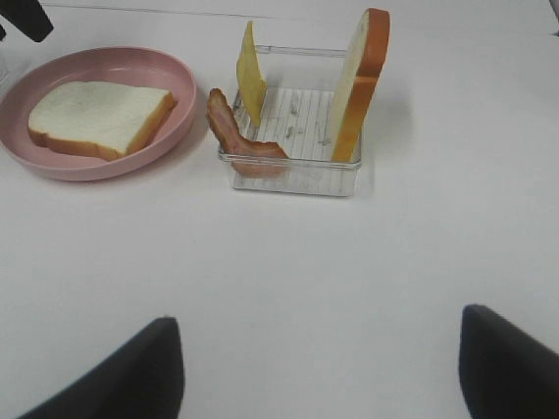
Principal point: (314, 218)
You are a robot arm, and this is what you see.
### Tell me the x, y and z of the bread slice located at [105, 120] as seen from the camera, in cm, with x right, y down, z forward.
(-21.3, -10.0, 50.6)

### Determine the 3D coordinates of the bacon strip in the camera frame, defined as x right, y down, z forward, and express them in cm.
(-8.3, -8.9, 44.1)

